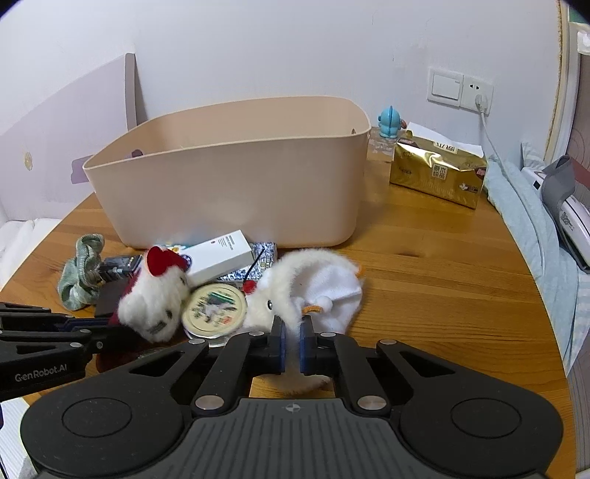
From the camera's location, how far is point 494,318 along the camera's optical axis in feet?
0.632

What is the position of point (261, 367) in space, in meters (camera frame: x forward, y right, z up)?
(0.091, -0.011, -0.038)

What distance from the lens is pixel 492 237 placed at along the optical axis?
27.3 cm

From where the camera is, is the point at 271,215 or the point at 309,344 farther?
the point at 271,215

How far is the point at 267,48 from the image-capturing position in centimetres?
50.8

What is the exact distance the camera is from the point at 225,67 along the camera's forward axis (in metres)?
0.554

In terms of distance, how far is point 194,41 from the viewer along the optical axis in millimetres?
505

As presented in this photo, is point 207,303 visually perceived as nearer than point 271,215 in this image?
Yes

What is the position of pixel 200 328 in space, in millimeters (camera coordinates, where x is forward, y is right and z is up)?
(186, -67, -50)

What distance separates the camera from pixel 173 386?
6.1 cm

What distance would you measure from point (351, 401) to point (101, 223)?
439 mm

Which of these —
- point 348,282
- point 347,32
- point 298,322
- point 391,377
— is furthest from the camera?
point 347,32

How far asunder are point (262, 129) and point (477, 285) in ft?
1.100

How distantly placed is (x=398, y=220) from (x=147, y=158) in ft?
0.882

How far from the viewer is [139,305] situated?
0.171 m

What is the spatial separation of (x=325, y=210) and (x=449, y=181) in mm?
204

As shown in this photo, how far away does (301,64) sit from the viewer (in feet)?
1.726

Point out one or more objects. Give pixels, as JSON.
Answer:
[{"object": "cherry", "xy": [249, 287]}]
